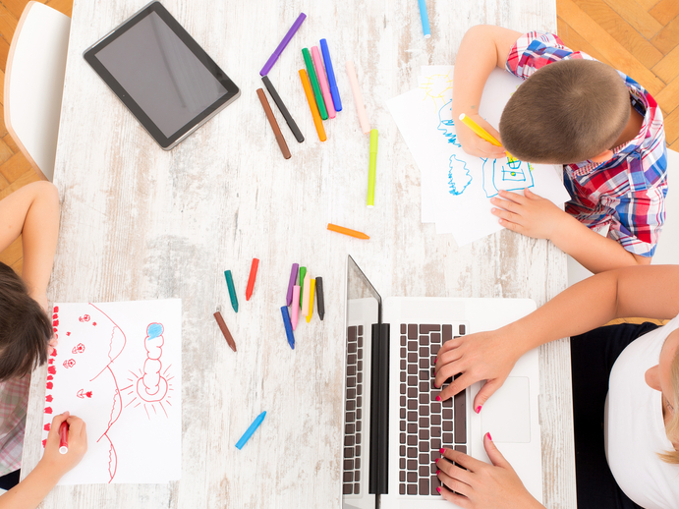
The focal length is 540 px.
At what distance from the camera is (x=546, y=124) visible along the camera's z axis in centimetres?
90

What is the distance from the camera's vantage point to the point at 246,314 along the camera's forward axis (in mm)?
935

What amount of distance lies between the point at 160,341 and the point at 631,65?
1792mm

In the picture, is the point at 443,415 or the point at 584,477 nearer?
the point at 443,415

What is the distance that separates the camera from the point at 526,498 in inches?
32.0

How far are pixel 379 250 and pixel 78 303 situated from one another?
544mm

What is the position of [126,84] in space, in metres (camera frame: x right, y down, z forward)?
(-0.41, -0.32, 1.03)

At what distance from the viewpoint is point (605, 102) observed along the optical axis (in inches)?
36.1

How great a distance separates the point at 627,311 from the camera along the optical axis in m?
0.96

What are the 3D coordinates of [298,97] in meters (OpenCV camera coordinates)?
(-0.08, -0.30, 1.04)

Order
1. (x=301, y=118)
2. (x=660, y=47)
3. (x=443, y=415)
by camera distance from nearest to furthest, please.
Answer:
(x=443, y=415), (x=301, y=118), (x=660, y=47)

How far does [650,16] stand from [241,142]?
1661 mm

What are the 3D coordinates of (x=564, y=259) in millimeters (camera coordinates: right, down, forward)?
(397, 11, 961)

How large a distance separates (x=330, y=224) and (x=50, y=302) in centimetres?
52

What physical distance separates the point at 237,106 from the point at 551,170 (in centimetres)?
60

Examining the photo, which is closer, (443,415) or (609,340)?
(443,415)

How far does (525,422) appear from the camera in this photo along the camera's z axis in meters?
0.87

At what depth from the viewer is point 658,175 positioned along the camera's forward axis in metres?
1.04

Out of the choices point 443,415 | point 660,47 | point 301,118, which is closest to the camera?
point 443,415

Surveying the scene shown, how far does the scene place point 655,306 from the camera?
3.06 feet

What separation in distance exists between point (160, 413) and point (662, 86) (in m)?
1.89

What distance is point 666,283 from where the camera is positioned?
915 millimetres

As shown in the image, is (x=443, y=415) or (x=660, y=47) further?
(x=660, y=47)
